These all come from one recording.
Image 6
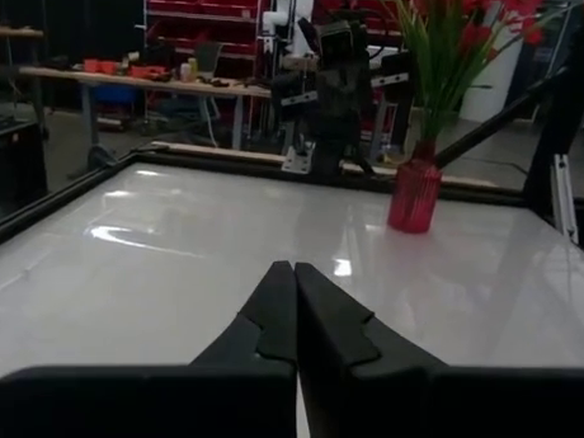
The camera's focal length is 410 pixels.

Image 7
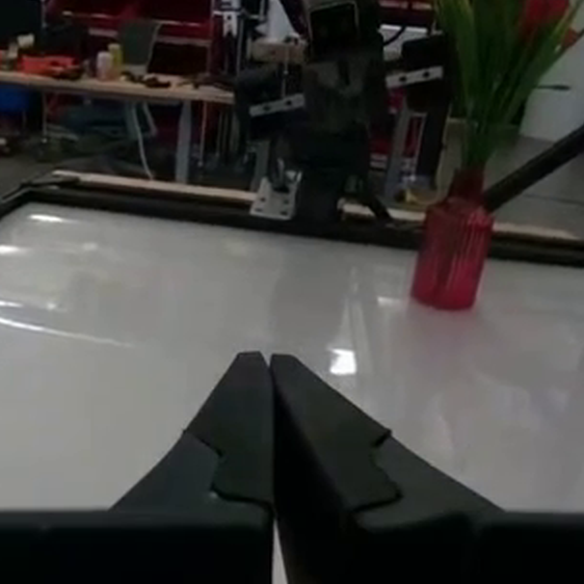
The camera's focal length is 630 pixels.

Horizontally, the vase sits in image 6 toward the right.
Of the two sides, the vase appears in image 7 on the right.
